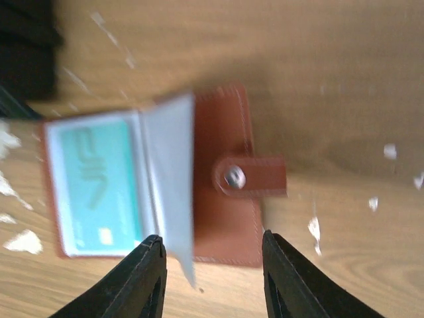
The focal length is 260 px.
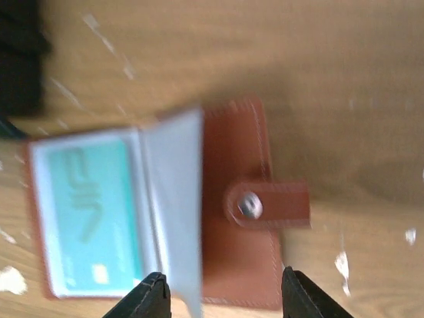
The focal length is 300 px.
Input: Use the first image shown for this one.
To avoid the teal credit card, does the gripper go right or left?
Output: Right
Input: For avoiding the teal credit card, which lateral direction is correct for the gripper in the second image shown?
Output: Right
